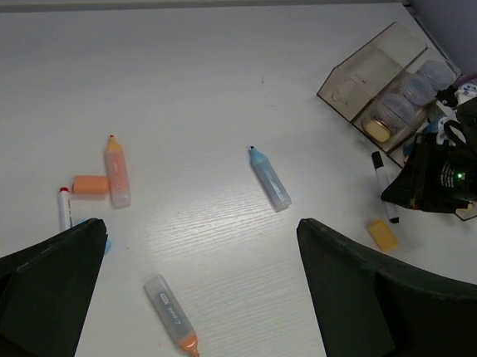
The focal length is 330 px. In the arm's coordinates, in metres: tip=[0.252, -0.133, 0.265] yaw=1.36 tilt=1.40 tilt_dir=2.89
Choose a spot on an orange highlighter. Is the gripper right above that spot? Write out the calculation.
Orange highlighter: pixel (180, 330)
Where the gripper would land: (165, 308)
Error right in the image: about 0.018 m
Error up in the image: about -0.022 m
Image right, in the arm's axes = (cos(yaw), sin(yaw)) = (cos(1.36), sin(1.36)) = (0.209, 0.978)
Image up, in the arm's axes = (-sin(yaw), cos(yaw)) = (-0.978, 0.209)
Move = error right * image right + error up * image up = 0.018 * (0.209, 0.978) + (-0.022) * (-0.978, 0.209) = (0.025, 0.013) m
Target = tip + move = (0.252, -0.133) + (0.025, 0.013) = (0.277, -0.120) m
Length of the move = sqrt(0.025^2 + 0.013^2) = 0.028 m
Lined up (within 0.02 m)? 0.028 >= 0.02, so no
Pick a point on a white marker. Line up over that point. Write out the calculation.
White marker: pixel (390, 209)
Where the gripper would land: (165, 308)
Error right in the image: about 0.332 m
Error up in the image: about 0.150 m
Image right, in the arm's axes = (cos(yaw), sin(yaw)) = (cos(1.36), sin(1.36)) = (0.209, 0.978)
Image up, in the arm's axes = (-sin(yaw), cos(yaw)) = (-0.978, 0.209)
Move = error right * image right + error up * image up = 0.332 * (0.209, 0.978) + 0.150 * (-0.978, 0.209) = (-0.077, 0.356) m
Target = tip + move = (0.252, -0.133) + (-0.077, 0.356) = (0.175, 0.223) m
Length of the move = sqrt((-0.077)^2 + 0.356^2) = 0.364 m
Lined up to begin with (within 0.02 m)? 0.364 >= 0.02, so no
